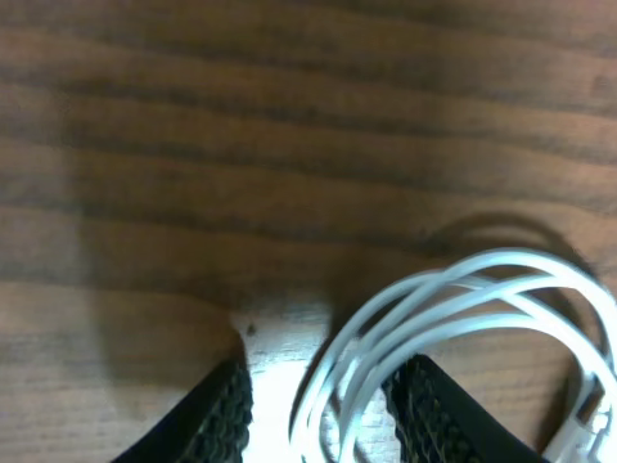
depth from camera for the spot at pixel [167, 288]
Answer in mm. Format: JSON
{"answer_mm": 90}

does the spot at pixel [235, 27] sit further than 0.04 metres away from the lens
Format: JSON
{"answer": true}

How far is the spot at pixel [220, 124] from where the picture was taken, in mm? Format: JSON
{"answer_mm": 83}

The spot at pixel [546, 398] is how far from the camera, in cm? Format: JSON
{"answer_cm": 11.1}

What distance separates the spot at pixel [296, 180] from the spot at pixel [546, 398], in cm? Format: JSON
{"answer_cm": 9.1}

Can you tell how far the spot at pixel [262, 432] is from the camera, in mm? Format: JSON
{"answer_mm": 102}

